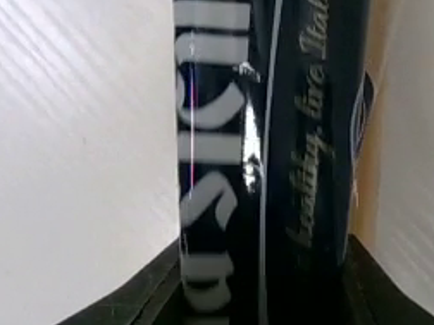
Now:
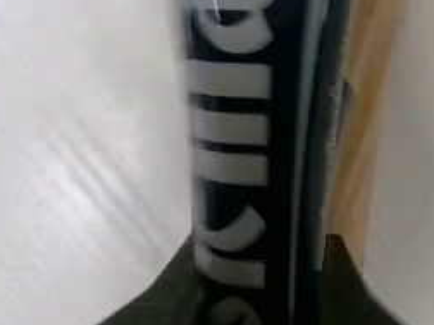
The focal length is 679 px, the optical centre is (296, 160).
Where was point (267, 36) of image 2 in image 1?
moved
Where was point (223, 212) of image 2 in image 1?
moved
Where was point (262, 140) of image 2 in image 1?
moved
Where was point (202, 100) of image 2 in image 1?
moved
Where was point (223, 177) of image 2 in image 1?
moved
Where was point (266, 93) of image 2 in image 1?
moved
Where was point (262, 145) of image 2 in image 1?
moved
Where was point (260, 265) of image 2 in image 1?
moved
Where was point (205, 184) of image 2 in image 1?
moved
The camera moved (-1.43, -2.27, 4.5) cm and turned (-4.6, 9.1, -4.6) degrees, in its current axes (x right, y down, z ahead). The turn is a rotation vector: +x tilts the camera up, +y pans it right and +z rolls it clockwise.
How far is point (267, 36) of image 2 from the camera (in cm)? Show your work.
Match in image 1: it moved, so can't triangulate
Depth ~ 9.2 cm
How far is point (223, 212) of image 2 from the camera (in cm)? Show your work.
Match in image 1: it moved, so can't triangulate
Depth ~ 10.3 cm
